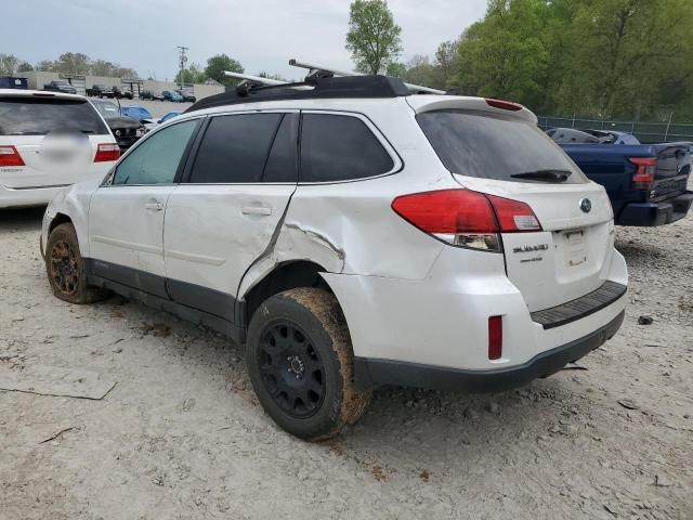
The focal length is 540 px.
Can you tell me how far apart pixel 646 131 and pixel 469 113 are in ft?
115

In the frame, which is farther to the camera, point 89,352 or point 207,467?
point 89,352

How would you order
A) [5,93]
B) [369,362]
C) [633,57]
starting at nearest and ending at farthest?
[369,362] < [5,93] < [633,57]

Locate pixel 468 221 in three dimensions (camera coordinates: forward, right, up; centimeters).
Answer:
(217, 49, 16)

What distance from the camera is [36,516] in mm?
2199

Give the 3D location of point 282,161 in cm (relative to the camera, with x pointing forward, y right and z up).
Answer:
(286, -34, 52)

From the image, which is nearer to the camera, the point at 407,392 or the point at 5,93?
the point at 407,392

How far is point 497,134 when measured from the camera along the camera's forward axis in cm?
272

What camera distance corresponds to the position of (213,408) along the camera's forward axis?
3055 millimetres

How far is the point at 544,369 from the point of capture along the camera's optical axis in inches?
91.0

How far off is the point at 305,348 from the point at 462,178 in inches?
43.2

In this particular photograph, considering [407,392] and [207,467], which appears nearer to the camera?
[207,467]

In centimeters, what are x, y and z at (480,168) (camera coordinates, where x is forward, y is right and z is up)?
(242, 60, 41)

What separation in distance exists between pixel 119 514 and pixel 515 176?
2287 mm

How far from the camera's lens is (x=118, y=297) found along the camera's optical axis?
485 centimetres

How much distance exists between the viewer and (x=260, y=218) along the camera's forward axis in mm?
2805

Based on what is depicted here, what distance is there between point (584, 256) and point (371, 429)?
143 centimetres

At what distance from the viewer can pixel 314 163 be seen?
107 inches

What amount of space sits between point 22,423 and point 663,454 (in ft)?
11.0

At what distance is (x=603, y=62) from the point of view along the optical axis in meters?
36.2

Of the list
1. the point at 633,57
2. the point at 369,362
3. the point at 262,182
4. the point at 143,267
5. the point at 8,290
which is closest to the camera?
the point at 369,362

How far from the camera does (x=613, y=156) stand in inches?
247

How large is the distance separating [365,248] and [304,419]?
0.95m
